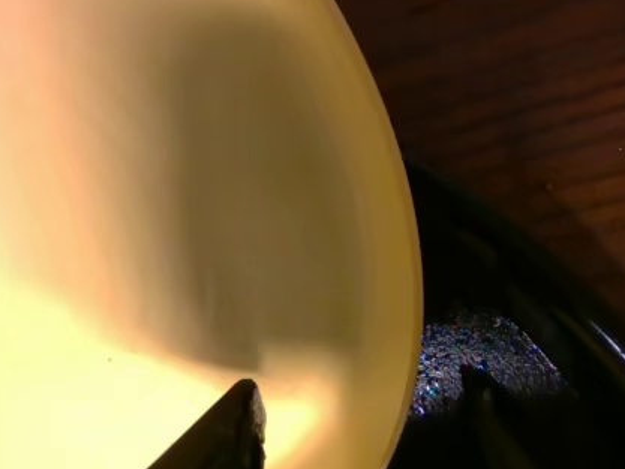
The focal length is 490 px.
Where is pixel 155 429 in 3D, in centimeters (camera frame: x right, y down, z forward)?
(-3.7, 4.6, 11.7)

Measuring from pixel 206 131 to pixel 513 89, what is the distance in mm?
66

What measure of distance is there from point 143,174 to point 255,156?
2.4cm

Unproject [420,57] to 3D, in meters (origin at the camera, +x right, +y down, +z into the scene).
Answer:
(0.024, -0.039, 0.105)

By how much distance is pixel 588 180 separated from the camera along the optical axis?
0.10 metres

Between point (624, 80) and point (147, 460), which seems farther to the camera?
point (147, 460)

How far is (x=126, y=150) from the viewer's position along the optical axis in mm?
103

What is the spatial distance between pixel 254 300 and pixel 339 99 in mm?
45

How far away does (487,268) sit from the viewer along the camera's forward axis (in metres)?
0.10

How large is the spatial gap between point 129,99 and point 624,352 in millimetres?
115

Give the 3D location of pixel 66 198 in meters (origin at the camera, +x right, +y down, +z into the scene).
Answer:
(-0.052, -0.008, 0.107)

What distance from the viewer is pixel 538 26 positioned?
0.329 ft

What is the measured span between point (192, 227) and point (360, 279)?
1.46 inches

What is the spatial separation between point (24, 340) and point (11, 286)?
1.3 centimetres

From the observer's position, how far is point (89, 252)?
109mm

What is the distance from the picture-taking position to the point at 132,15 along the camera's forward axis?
0.311 ft

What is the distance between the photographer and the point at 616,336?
0.321 feet

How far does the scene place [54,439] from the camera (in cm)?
12.1

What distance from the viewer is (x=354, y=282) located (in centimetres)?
10.0
